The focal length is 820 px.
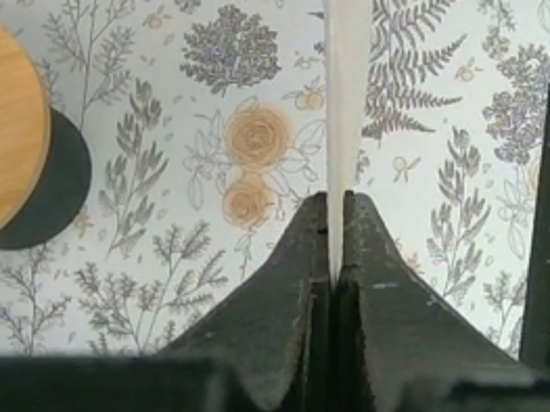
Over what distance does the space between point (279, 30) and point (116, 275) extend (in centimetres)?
18.2

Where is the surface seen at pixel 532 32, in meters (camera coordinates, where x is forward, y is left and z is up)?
(0.519, -0.169, 0.114)

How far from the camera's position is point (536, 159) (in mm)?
508

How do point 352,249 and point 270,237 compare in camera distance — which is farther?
point 270,237

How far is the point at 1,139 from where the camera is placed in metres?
0.37

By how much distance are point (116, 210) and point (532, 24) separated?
29.1 cm

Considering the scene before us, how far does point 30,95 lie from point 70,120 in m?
0.15

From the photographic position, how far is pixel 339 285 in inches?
4.12

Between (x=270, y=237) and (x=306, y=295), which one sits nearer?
(x=306, y=295)

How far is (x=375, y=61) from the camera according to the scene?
519 mm

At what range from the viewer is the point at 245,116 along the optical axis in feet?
1.69

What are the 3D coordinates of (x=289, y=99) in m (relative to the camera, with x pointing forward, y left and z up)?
(0.517, -0.010, 0.068)

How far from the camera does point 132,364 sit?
0.118 ft

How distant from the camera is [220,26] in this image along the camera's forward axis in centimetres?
52.4

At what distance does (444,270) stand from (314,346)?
1.407 ft

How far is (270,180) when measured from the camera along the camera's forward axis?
511mm

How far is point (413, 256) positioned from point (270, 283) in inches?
16.04

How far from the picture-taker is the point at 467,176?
1.666 ft

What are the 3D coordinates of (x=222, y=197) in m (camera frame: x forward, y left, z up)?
(0.510, 0.031, 0.006)

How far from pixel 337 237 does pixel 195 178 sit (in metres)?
0.40
